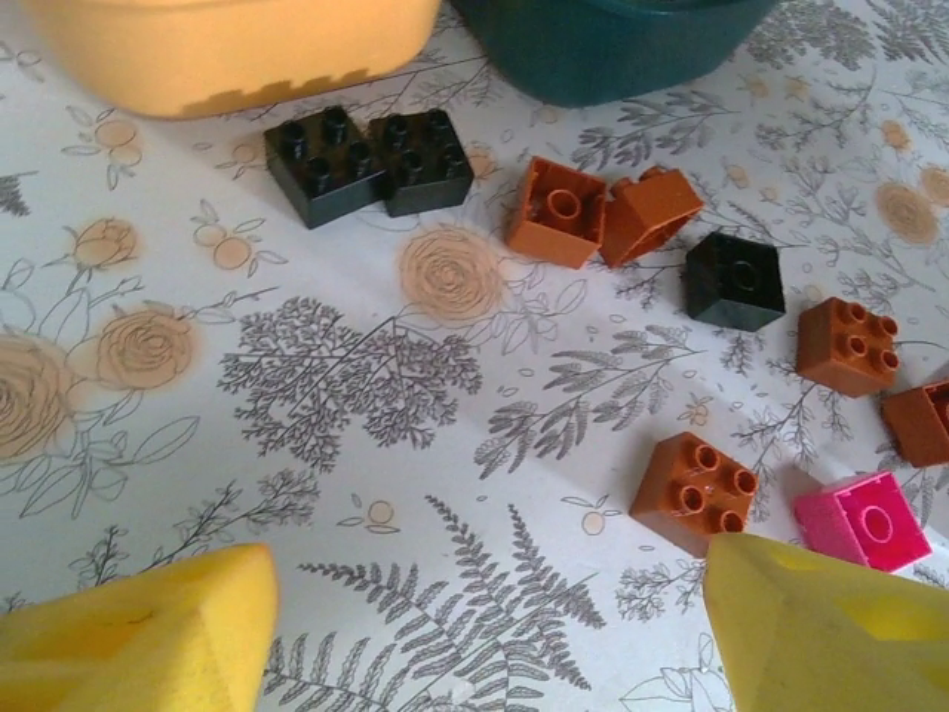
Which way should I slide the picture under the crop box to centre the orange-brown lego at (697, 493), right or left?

left

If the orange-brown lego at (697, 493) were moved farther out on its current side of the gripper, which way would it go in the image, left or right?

right

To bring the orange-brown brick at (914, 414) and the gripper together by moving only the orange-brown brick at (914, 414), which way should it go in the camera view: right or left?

left

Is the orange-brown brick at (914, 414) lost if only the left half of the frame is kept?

yes

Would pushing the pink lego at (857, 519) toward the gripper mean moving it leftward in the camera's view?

yes

